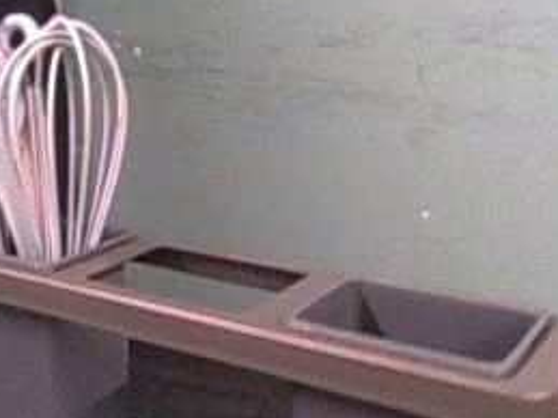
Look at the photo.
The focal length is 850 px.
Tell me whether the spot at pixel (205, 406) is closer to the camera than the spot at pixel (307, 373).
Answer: No.
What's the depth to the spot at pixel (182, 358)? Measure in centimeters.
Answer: About 57.1 cm.
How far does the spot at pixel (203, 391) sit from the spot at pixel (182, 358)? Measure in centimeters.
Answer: About 4.5 cm.
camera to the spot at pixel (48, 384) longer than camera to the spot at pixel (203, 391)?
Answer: No.
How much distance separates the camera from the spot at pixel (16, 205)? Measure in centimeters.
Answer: About 30.5 cm.
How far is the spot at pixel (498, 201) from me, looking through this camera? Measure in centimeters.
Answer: About 79.6 cm.
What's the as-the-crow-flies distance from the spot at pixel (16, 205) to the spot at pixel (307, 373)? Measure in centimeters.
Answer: About 13.5 cm.
